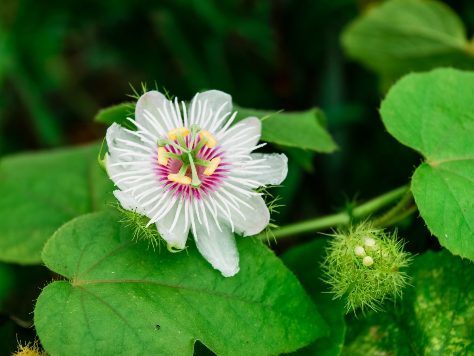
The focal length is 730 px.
What's the green flower bud @ column 365, row 266's width? Use metres. Digits only. Answer: 0.02
distance camera the flower center
Use metres. Digits only. Answer: 0.18
Is it the green leaf @ column 293, row 128 or the white petal @ column 218, row 247 that's farther from the camera? Answer: green leaf
What is the distance between the camera and the green flower bud @ column 365, row 266? Use metres. Digits only. Answer: 0.17
